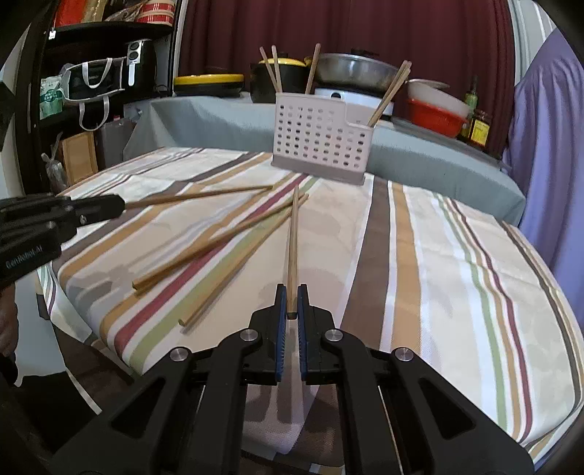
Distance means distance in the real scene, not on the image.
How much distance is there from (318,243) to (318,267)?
3.5cm

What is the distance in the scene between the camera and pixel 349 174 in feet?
1.257

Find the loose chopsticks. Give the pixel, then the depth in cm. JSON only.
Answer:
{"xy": [219, 241], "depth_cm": 20.6}

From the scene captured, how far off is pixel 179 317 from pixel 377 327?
139 mm

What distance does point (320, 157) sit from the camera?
38.5 cm

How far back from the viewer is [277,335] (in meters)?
0.083

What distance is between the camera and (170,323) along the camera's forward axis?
0.129 metres

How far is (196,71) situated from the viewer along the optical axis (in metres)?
0.949

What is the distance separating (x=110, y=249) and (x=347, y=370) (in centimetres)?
24.2

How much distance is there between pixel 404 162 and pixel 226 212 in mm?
431

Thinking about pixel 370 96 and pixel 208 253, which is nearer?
pixel 208 253

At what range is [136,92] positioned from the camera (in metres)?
0.714

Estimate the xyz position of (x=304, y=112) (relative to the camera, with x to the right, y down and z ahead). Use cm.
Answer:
(2.1, -21.6, 35.2)

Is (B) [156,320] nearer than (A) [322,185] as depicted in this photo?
Yes

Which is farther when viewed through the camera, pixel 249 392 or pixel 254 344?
pixel 249 392

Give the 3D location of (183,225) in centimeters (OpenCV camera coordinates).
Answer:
(-12.0, -1.1, 22.7)

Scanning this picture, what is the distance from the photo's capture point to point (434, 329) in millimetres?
139

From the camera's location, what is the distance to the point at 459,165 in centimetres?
41.5
